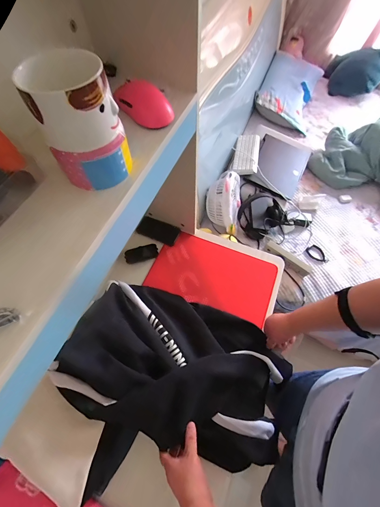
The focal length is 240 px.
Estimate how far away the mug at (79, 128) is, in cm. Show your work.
Endpoints: (47, 50), (114, 186)
True size ≈ 17.8 cm
Apparent size = √((114 - 47)² + (186 - 50)²) = 152 px
Distance from the camera = focal length · true size / apparent size = 240 · 17.8 / 152 = 28.1 cm
